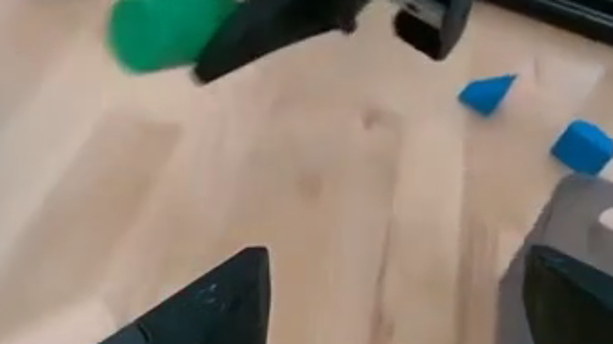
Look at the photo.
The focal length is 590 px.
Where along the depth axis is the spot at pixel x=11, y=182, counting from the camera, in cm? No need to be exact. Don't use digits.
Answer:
thirty-three centimetres
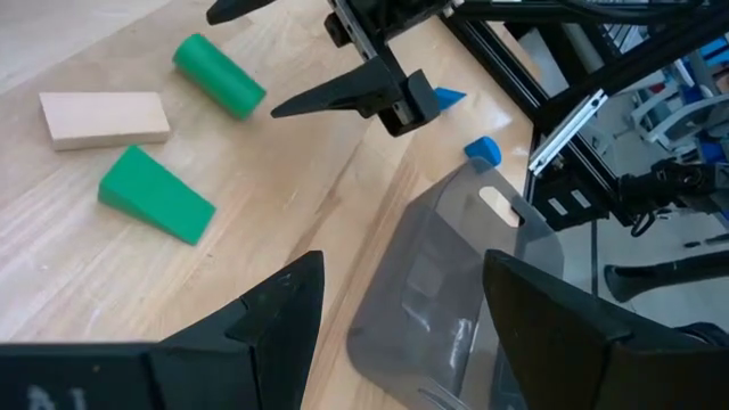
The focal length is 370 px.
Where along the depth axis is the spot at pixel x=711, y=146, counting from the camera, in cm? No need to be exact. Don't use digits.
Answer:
two hundred fifty centimetres
